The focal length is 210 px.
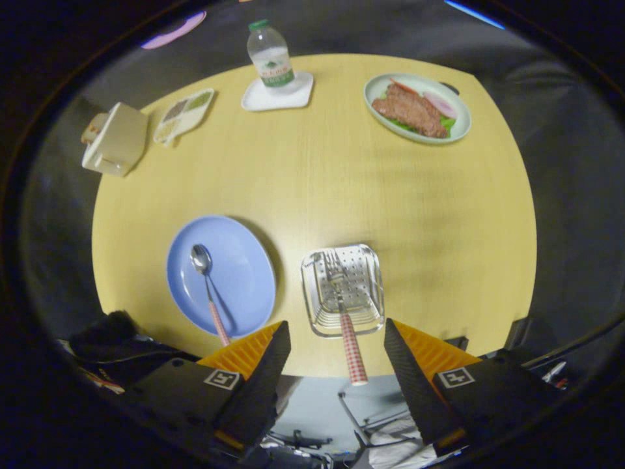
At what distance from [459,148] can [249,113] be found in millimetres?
390

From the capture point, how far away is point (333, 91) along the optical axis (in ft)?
1.02

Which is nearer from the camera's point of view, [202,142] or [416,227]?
[416,227]

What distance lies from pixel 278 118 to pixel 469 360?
0.42 metres

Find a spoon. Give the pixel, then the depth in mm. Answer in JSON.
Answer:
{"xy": [208, 286], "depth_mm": 317}

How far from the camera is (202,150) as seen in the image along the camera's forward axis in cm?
33.8

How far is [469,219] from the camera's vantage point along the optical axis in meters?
0.27

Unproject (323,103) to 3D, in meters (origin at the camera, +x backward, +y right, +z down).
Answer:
(-0.313, 0.009, -0.269)

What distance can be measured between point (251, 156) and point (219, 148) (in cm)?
7.5

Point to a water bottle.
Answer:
[270, 55]

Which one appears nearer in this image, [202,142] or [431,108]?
[431,108]

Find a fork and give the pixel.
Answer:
(344, 312)

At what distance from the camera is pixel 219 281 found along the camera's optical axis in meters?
0.32

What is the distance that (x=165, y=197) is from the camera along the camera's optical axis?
0.35m

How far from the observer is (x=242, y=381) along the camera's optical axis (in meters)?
0.07

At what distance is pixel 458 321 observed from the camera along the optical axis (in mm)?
260

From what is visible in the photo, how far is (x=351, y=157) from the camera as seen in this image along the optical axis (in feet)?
0.99

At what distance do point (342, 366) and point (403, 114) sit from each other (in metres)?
0.48

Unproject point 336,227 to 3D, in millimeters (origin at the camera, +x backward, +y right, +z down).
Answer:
(-300, 33, -11)

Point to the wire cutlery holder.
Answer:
(361, 260)

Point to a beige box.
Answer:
[116, 139]

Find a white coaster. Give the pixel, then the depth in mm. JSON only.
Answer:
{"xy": [296, 96], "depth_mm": 315}
